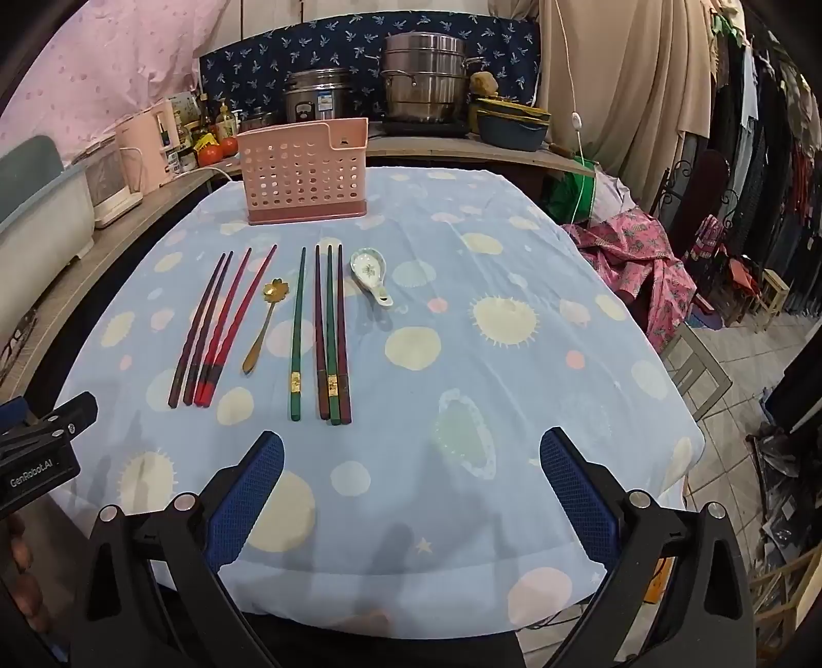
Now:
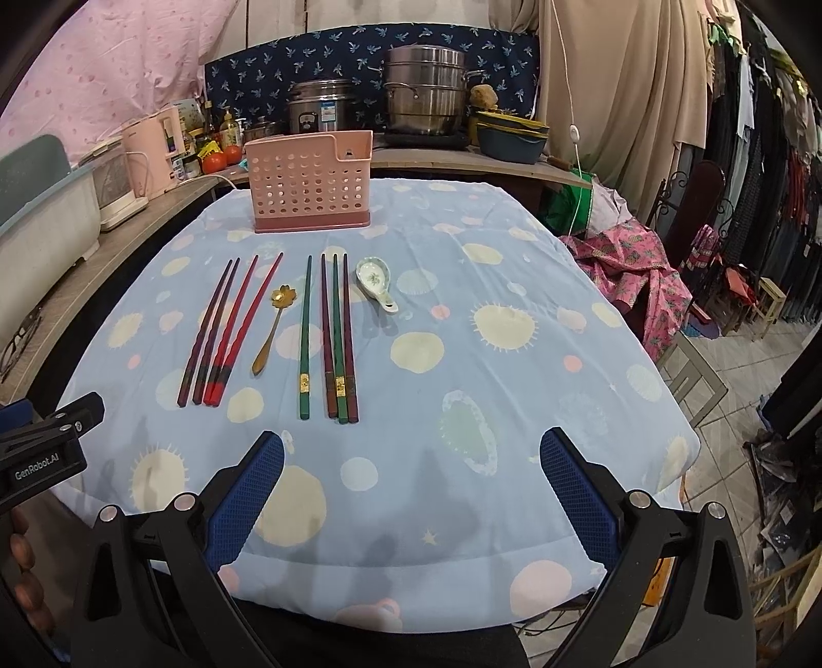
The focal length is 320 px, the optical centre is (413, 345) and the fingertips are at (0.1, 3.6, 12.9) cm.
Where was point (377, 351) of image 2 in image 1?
[371, 348]
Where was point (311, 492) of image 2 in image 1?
[301, 497]
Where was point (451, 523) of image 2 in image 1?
[447, 529]
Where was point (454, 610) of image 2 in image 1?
[450, 618]
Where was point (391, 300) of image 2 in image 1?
[386, 293]
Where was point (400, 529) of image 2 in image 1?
[394, 536]
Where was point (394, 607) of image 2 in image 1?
[390, 615]
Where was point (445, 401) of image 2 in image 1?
[441, 400]
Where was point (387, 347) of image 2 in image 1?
[382, 343]
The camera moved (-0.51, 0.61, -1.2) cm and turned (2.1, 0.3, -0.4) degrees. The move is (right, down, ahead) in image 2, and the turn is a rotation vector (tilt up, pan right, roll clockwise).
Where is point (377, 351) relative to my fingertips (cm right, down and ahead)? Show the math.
Same point in image 1: (371, 348)
Lens distortion: small
Corrected for the turn = (371, 348) rotated by (-2.1, -0.3, 0.4) degrees = (369, 359)
Disparity in x = 369 - 377 = -8 px, too small to triangulate
Estimated depth ≈ 27.4 cm
Right of the camera = (x - centre x) × depth / focal length = (377 - 413) × 27.4 / 320 = -3.1 cm
Down from the camera = (y - centre y) × depth / focal length = (351 - 345) × 27.4 / 320 = 0.5 cm
Offset = (right, down, depth) - fingertips = (-3.1, 0.5, 27.4) - (0.1, 3.6, 12.9) = (-3.2, -3.1, 14.5) cm
Would the fingertips close on that exact spot? no
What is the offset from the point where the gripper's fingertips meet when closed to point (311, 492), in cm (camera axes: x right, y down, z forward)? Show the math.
Same point in image 1: (301, 497)
Lens distortion: too large to triangulate
Estimated depth ≈ 18.1 cm
Right of the camera ≈ -6.5 cm
Down from the camera ≈ 9.3 cm
Offset = (right, down, depth) - fingertips = (-6.5, 9.3, 18.1) - (0.1, 3.6, 12.9) = (-6.6, 5.7, 5.2) cm
Would the fingertips close on that exact spot? no
